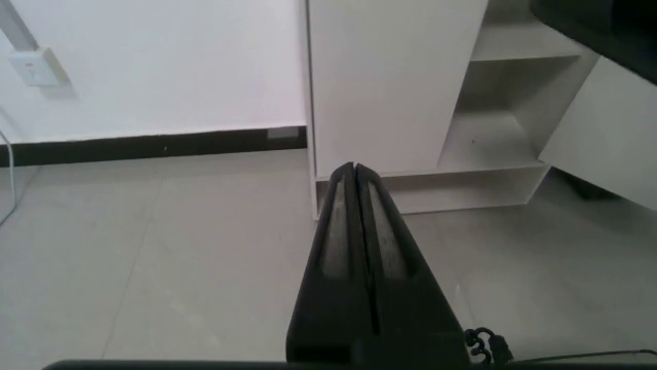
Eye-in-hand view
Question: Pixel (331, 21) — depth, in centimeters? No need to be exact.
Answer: about 42 cm

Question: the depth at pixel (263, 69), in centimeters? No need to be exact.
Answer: about 72 cm

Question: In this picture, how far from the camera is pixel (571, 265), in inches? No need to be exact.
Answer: about 26 in

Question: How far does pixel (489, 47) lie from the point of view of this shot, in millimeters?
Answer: about 552 mm

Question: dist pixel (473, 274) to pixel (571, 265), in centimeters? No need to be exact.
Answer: about 21 cm

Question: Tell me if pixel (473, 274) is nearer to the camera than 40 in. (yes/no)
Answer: yes

